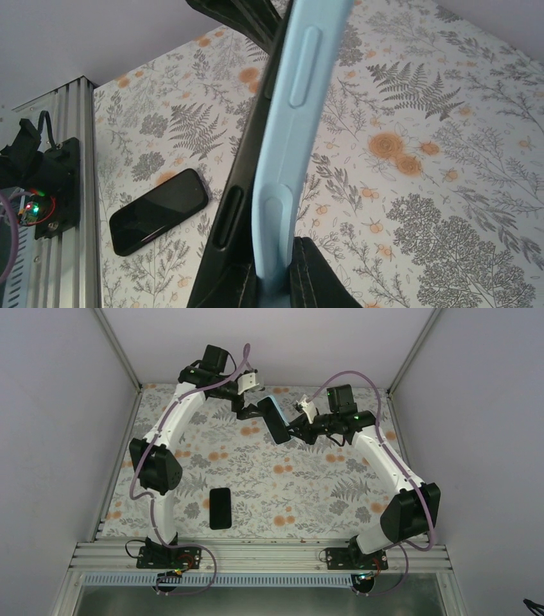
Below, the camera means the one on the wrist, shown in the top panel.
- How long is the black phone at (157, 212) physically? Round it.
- 15 cm
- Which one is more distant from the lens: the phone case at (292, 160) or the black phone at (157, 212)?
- The black phone
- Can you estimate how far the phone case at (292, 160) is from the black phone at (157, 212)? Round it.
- 40 cm
